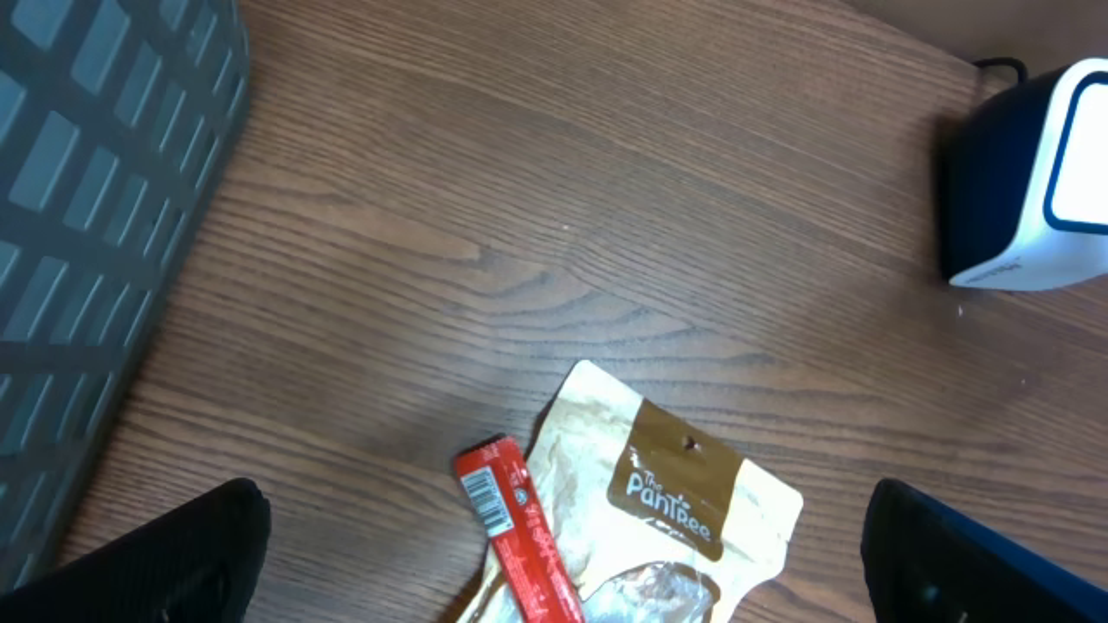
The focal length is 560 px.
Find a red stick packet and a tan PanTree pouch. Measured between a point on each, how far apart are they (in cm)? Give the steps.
Red stick packet: pixel (490, 468), depth ≈ 28.3 cm
Tan PanTree pouch: pixel (670, 516), depth ≈ 28.5 cm
Difference across the image ≈ 9.4 cm
Depth difference = 28.5 − 28.3 = 0.2 cm
Total distance = √(difference across the image² + depth difference²) = √(9.4² + 0.2²) = 9.4 cm
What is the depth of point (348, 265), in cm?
29.5
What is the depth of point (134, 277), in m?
0.21
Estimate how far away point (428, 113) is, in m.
0.32
